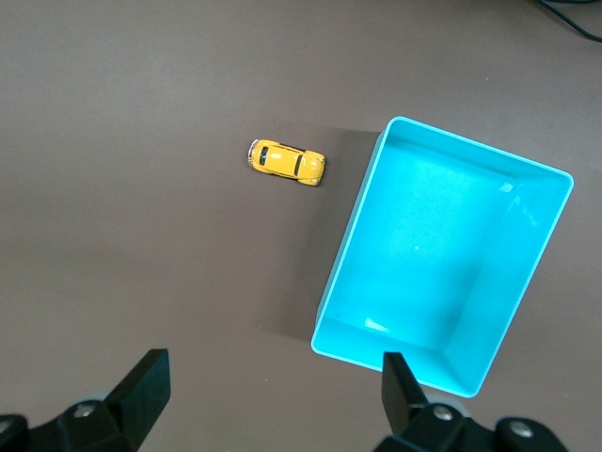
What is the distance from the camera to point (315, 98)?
52.7 centimetres

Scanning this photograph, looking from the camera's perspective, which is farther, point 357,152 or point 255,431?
point 255,431

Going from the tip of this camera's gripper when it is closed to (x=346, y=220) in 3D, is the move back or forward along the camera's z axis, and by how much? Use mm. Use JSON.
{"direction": "forward", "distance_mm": 394}

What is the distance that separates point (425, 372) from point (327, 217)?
26.4cm

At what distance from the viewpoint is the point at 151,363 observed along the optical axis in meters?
0.134

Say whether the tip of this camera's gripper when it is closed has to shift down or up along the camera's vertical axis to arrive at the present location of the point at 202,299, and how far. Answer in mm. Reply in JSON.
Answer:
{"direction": "down", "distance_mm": 57}

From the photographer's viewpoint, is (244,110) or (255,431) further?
(255,431)

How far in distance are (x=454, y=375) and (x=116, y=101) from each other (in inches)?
25.08

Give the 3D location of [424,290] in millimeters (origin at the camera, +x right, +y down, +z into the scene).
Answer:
(191, 99, 571)

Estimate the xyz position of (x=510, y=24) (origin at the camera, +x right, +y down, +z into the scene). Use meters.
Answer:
(0.288, -0.283, 0.502)

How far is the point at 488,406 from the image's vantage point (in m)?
0.609

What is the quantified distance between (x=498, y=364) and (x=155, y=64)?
71.0cm

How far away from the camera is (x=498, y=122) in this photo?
0.526 meters

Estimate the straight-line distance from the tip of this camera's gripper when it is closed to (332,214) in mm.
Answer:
404

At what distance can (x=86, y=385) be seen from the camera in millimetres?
619

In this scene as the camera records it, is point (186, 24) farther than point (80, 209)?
No

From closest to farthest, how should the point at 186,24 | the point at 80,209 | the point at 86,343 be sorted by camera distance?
the point at 186,24 < the point at 80,209 < the point at 86,343

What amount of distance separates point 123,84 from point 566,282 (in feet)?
2.427

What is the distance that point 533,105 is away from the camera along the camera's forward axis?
52.1 cm

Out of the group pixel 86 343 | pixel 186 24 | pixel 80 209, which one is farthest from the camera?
pixel 86 343

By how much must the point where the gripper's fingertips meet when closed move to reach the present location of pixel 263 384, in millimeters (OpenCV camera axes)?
(-56, 205, 447)

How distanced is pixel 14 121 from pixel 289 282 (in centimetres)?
48.1

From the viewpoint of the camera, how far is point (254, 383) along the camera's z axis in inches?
24.03

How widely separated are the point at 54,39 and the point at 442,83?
1.844 ft

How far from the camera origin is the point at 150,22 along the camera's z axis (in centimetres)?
51.2

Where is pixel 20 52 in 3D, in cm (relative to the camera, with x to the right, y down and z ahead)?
(-41.0, -25.4, 52.3)

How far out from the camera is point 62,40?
519 millimetres
